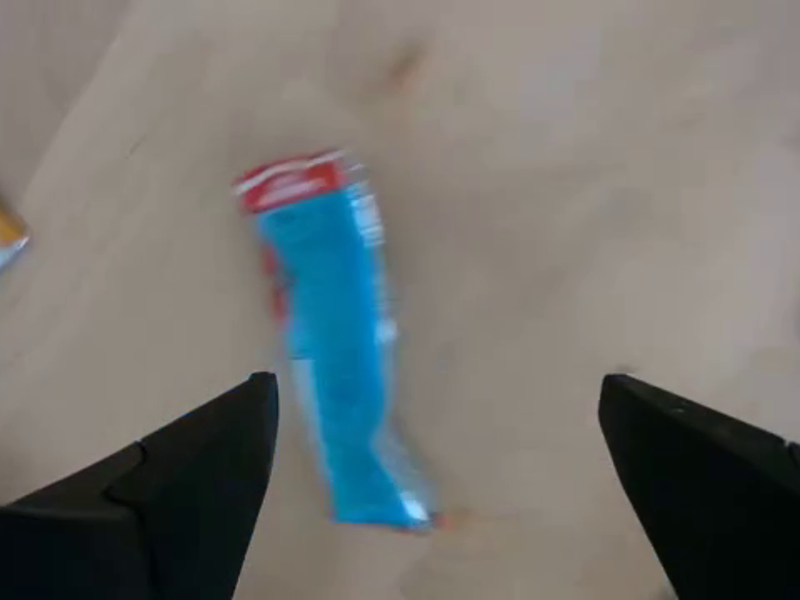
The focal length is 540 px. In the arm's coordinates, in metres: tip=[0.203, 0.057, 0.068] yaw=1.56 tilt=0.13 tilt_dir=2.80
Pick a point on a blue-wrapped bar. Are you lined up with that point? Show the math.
Blue-wrapped bar: pixel (339, 340)
Going straight down, the gripper lands at: (411, 302)
Gap right in the picture ~ -0.024 m
Gap up in the picture ~ -0.007 m
Picture right, in the arm's axes = (cos(yaw), sin(yaw)) = (cos(1.56), sin(1.56)) = (0.011, 1.000)
Picture up, in the arm's axes = (-sin(yaw), cos(yaw)) = (-1.000, 0.011)
Move = gap right * picture right + gap up * picture up = -0.024 * (0.011, 1.000) + (-0.007) * (-1.000, 0.011) = (0.007, -0.024) m
New position = tip + move = (0.203, 0.057) + (0.007, -0.024) = (0.210, 0.033) m
Distance to move = sqrt(0.007**2 + (-0.024)**2) = 0.025 m
Lined up (within 0.02 m)? 0.025 >= 0.02, so no
